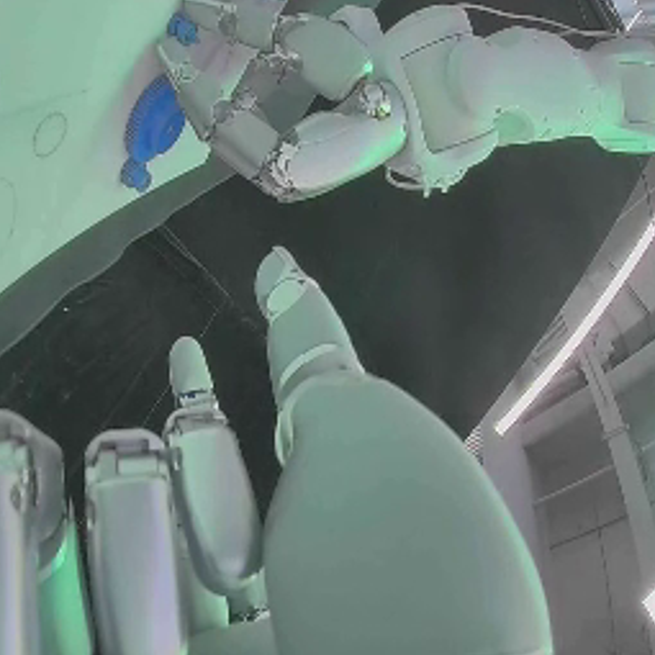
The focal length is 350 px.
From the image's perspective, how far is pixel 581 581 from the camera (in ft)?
6.03

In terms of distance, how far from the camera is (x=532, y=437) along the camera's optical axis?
2.69 meters

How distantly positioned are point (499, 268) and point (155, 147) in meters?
0.90

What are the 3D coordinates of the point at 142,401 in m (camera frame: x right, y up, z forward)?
(-0.409, -0.122, 0.692)

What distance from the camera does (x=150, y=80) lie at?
0.693 feet

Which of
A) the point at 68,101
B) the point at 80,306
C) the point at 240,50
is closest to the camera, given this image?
the point at 68,101

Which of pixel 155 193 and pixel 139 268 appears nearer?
pixel 155 193

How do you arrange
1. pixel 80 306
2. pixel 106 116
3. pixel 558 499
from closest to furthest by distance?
pixel 106 116 → pixel 80 306 → pixel 558 499

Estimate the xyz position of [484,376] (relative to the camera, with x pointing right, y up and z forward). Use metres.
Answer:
(0.515, -0.112, 1.085)

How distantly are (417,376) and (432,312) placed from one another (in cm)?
18.4

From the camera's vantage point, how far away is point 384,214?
0.85m

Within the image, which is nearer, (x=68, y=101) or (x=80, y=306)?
(x=68, y=101)

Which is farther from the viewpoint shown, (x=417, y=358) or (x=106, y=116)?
(x=417, y=358)

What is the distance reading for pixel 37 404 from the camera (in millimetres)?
489

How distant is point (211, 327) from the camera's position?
809 mm

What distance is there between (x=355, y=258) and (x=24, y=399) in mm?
788

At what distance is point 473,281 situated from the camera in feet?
3.08

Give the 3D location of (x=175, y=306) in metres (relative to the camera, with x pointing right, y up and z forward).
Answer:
(-0.354, 0.047, 0.773)

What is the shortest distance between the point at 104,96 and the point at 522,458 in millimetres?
3121

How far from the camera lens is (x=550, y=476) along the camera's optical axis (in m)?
2.50

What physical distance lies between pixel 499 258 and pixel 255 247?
0.65 m

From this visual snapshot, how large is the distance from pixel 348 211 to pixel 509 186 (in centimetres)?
41.5

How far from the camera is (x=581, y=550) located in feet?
6.50
